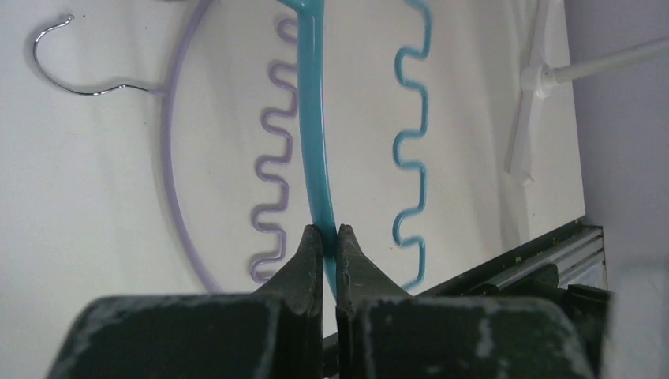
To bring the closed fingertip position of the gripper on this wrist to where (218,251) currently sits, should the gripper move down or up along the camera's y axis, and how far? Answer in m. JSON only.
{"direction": "down", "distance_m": 0.036}

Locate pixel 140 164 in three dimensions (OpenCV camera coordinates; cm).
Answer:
(-15.7, -2.1, 27.0)

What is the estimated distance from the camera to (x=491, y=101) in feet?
1.708

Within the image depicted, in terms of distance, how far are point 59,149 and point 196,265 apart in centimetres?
13.3

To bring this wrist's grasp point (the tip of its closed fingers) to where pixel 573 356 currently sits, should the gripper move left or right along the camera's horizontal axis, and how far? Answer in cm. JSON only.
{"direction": "right", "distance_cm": 2.3}

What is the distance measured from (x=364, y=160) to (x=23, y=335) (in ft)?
1.059

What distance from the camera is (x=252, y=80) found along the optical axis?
1.051 feet

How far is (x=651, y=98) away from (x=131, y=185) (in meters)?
0.830

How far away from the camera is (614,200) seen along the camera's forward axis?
2.244 ft

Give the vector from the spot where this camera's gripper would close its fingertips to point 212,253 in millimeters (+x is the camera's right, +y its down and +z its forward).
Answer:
(-108, 38, 149)

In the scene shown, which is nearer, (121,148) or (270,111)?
(121,148)

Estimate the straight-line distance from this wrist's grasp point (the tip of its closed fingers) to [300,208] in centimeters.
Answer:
19.9

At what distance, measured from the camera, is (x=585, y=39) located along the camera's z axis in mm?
677

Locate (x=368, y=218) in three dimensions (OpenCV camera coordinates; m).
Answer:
(0.037, 0.032, 0.391)

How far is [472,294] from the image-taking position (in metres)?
0.488

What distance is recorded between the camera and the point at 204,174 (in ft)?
0.970

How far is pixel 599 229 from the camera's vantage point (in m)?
0.707

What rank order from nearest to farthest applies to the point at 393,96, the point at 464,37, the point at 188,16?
the point at 188,16
the point at 393,96
the point at 464,37

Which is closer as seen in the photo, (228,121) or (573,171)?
(228,121)

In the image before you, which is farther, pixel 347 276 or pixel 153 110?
pixel 153 110

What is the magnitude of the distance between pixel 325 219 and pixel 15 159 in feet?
0.775

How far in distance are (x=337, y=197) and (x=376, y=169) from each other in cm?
6.4

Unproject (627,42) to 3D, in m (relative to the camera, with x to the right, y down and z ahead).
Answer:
(0.544, -0.278, 0.629)

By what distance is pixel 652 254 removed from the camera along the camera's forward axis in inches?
25.61

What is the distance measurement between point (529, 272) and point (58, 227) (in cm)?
62.3

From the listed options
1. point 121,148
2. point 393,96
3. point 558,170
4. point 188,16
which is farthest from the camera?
point 558,170

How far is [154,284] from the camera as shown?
0.274 m
